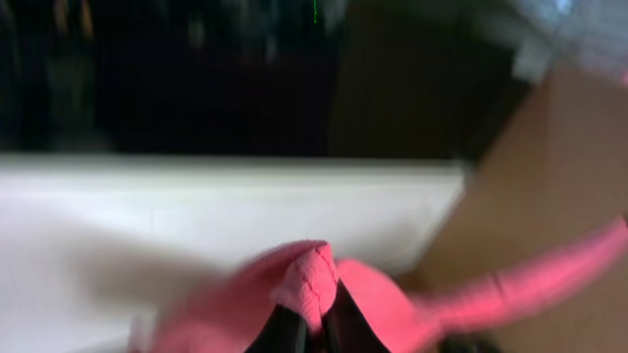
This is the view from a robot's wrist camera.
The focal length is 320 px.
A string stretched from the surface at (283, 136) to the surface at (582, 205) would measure 69 cm.
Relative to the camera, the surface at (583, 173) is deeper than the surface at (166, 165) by 25 cm.
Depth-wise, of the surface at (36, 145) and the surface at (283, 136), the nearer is the surface at (36, 145).
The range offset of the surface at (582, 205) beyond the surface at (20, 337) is 24 cm.
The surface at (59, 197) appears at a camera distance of 37 cm.
